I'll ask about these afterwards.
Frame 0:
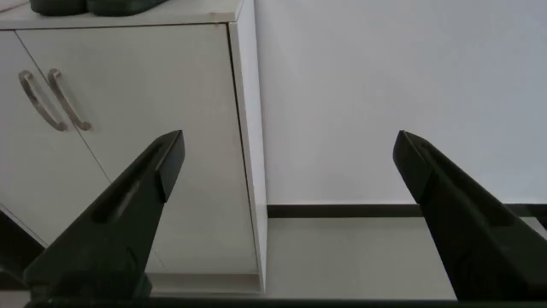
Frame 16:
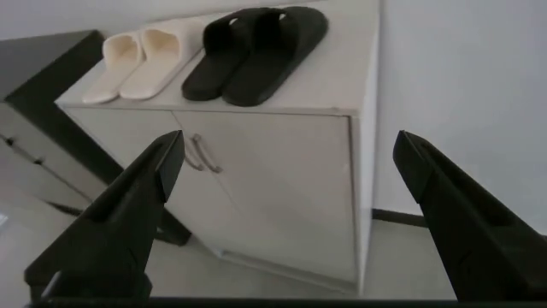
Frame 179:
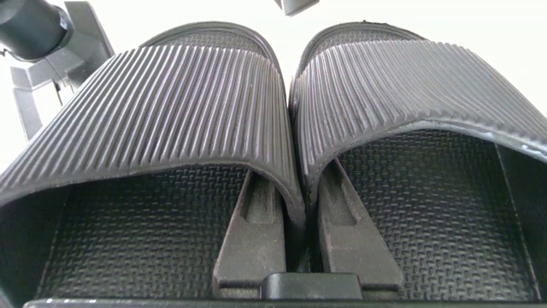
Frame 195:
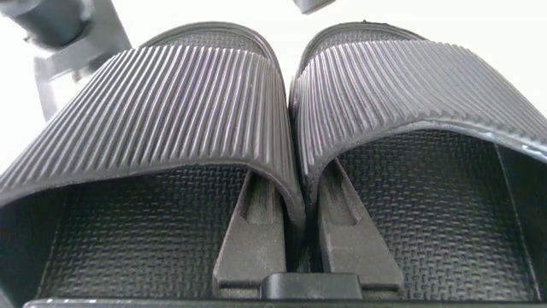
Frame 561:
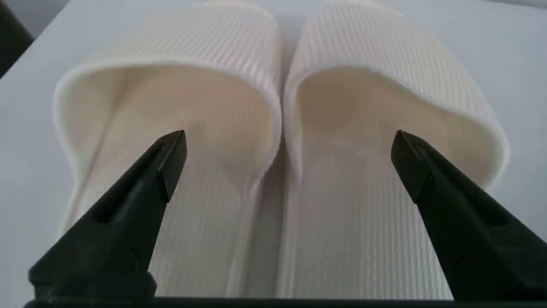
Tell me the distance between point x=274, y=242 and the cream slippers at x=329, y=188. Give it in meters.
0.049 metres

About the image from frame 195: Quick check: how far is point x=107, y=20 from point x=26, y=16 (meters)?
0.079 metres

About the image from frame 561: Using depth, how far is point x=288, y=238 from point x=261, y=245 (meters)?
0.017 metres

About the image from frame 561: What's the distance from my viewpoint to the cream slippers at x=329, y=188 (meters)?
0.182 metres

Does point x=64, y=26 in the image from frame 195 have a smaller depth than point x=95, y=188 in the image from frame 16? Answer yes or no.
yes

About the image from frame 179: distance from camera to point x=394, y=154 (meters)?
0.115 metres

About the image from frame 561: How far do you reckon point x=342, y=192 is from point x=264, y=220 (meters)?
0.053 metres

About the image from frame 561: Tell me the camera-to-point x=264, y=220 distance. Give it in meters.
0.180 metres

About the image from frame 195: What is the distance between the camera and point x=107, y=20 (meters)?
0.352 metres

